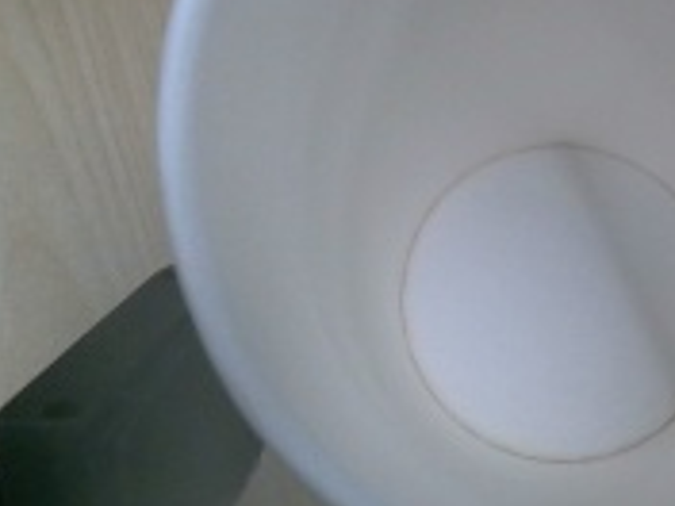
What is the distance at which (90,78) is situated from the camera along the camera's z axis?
0.173m

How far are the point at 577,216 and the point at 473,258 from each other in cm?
2.1

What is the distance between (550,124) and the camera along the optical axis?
0.141 meters

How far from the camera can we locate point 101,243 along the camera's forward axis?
164 mm

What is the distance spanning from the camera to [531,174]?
155 millimetres

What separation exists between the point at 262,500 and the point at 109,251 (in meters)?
0.053

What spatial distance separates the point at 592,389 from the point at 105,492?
3.81 inches

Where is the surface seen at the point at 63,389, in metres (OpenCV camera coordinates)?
(-0.021, 0.011, 0.073)

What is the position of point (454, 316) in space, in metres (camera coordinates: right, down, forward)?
(0.021, 0.011, 0.151)

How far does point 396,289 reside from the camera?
0.490ft

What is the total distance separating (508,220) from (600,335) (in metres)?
0.027

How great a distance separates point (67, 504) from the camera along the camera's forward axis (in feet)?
0.227

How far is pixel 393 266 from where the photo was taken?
146 mm

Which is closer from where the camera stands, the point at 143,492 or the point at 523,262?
the point at 143,492

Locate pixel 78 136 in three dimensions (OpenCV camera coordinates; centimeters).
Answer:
(-4.7, -2.2, 17.0)

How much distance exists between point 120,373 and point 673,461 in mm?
74

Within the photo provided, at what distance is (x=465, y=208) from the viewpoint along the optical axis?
155 millimetres

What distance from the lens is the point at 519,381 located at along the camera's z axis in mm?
146

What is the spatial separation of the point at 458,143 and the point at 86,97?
0.077 metres
